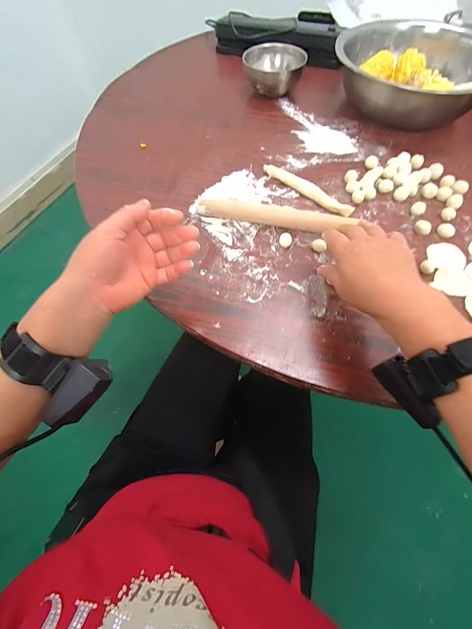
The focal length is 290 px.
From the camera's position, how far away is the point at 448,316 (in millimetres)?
235

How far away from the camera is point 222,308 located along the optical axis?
387 mm

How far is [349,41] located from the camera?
1.945ft

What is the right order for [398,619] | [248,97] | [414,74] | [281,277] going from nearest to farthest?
[281,277], [414,74], [248,97], [398,619]

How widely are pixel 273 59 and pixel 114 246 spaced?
682 millimetres

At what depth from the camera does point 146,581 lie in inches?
7.26

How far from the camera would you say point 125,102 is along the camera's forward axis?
0.661 meters

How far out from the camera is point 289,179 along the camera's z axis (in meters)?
0.504

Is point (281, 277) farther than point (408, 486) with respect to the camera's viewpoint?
No

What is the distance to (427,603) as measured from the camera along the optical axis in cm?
82.0

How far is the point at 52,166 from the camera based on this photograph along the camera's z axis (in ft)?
5.387

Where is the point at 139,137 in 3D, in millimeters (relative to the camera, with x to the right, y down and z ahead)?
(-198, -364, 593)

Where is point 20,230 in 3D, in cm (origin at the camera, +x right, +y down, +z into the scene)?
(-118.2, -46.0, 158.4)

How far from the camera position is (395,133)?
1.925 feet

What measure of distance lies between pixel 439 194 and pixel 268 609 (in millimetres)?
590

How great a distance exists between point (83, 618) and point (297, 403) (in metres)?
0.486

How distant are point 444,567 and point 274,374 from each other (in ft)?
3.264

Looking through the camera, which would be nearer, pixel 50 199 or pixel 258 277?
pixel 258 277

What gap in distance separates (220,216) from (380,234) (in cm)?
24.3

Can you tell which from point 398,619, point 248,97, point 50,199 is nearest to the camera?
point 248,97

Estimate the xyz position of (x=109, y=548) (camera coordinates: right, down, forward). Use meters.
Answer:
(-0.086, 0.159, 0.196)

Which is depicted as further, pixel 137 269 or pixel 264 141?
pixel 264 141

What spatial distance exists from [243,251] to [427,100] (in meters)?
0.485
